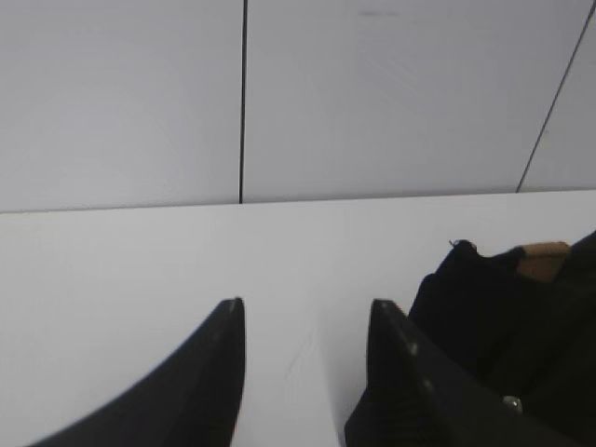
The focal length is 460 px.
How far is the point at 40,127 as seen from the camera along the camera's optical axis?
1.604ft

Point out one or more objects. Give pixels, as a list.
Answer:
- tan handle stub [542,262]
- bag [503,318]

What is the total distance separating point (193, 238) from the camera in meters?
0.50

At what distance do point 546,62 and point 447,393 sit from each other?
60.9cm

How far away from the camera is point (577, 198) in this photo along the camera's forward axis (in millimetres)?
652

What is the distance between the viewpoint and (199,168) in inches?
21.87

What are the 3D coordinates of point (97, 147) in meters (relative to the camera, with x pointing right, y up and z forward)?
(-0.227, 0.070, 0.514)

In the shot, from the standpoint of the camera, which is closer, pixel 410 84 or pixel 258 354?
pixel 258 354

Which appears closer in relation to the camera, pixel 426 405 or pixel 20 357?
pixel 426 405

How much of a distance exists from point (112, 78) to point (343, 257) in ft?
1.01

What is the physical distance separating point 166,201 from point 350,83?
0.876ft

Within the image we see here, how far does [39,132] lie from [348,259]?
358 mm

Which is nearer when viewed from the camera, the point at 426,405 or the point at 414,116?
the point at 426,405

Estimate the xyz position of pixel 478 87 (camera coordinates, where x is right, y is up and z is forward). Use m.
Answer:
(0.222, 0.153, 0.573)

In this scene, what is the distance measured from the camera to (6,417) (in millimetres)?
315

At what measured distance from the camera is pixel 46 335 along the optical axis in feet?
1.24

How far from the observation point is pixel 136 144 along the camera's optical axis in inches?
20.56

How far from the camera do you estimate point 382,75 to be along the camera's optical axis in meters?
0.54
